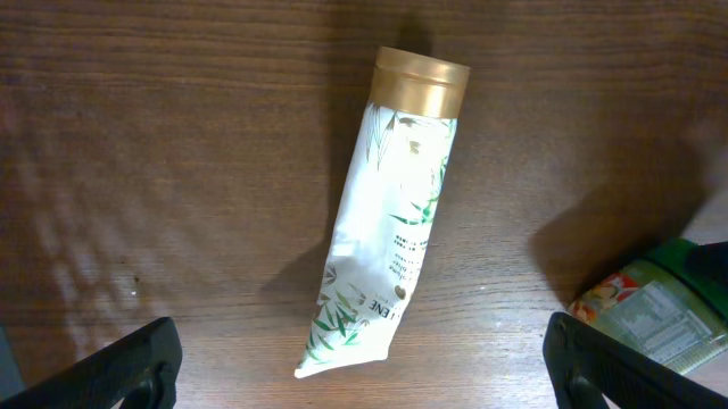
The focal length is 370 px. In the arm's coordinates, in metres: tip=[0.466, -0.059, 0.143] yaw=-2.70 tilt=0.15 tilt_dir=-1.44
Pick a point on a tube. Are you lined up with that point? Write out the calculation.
Tube: at (393, 188)
Going straight down, the gripper lands at: (353, 197)
Error right in the image ≈ 0.020 m
Error up in the image ≈ 0.010 m
Image right, in the arm's axes = (cos(yaw), sin(yaw)) = (cos(-2.70), sin(-2.70)) = (-0.904, -0.427)
Image up, in the arm's axes = (-sin(yaw), cos(yaw)) = (0.427, -0.904)
Move = error right · image right + error up · image up = 0.020 · (-0.904, -0.427) + 0.010 · (0.427, -0.904) = (-0.014, -0.018) m
Target = tip + move = (0.466, -0.059) + (-0.014, -0.018) = (0.452, -0.077) m
Length of the move = √((-0.014)² + (-0.018)²) = 0.023 m
Lined up (within 0.02 m)? 0.023 ≥ 0.02, so no
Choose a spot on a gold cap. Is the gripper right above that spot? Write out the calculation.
Gold cap: at (418, 83)
Going straight down, the gripper lands at: (353, 197)
Error right in the image ≈ 0.029 m
Error up in the image ≈ 0.062 m
Image right, in the arm's axes = (cos(yaw), sin(yaw)) = (cos(-2.70), sin(-2.70)) = (-0.904, -0.427)
Image up, in the arm's axes = (-sin(yaw), cos(yaw)) = (0.427, -0.904)
Move = error right · image right + error up · image up = 0.029 · (-0.904, -0.427) + 0.062 · (0.427, -0.904) = (0.000, -0.068) m
Target = tip + move = (0.466, -0.059) + (0.000, -0.068) = (0.466, -0.127) m
Length of the move = √(0.000² + (-0.068)²) = 0.068 m
Lined up (within 0.02 m)? 0.068 ≥ 0.02, so no
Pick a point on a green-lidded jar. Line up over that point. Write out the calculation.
Green-lidded jar: at (655, 306)
Going straight down, the gripper lands at: (353, 197)
Error right in the image ≈ 0.183 m
Error up in the image ≈ -0.063 m
Image right, in the arm's axes = (cos(yaw), sin(yaw)) = (cos(-2.70), sin(-2.70)) = (-0.904, -0.427)
Image up, in the arm's axes = (-sin(yaw), cos(yaw)) = (0.427, -0.904)
Move = error right · image right + error up · image up = 0.183 · (-0.904, -0.427) + (-0.063) · (0.427, -0.904) = (-0.192, -0.021) m
Target = tip + move = (0.466, -0.059) + (-0.192, -0.021) = (0.274, -0.080) m
Length of the move = √((-0.192)² + (-0.021)²) = 0.193 m
Lined up before moving (within 0.02 m)? 0.193 ≥ 0.02, so no
